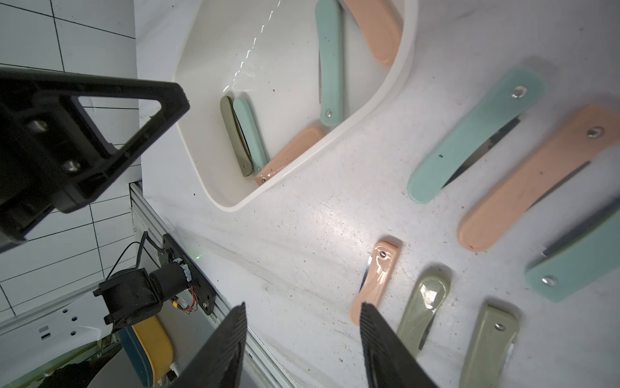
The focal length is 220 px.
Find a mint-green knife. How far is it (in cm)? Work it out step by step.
Pixel: (517, 92)
Endpoints: (460, 122), (488, 149)
Size in pixels = √((488 − 460)² + (149 − 122)²) = 39 px
Actual size ≈ 2.5 cm
Depth = focal length × actual size / size in pixels = 220 × 2.5 / 39 = 14.1 cm
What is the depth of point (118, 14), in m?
0.437
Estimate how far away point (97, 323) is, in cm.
32.9
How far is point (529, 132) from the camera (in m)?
0.136
